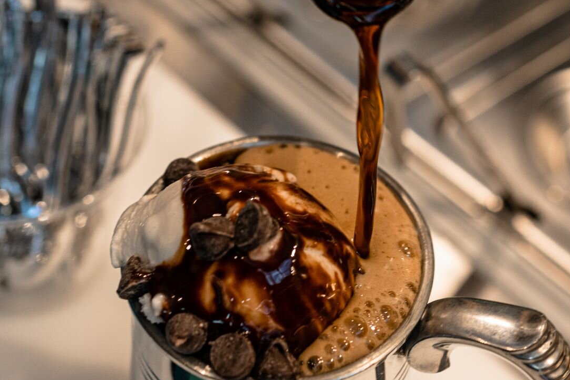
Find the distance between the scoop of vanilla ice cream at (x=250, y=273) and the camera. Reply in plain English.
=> The camera is 0.454 m from the scoop of vanilla ice cream at (x=250, y=273).
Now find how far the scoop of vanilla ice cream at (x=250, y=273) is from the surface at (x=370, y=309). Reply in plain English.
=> Estimated: 0.039 m.
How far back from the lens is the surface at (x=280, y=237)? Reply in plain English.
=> Estimated at 0.455 m.
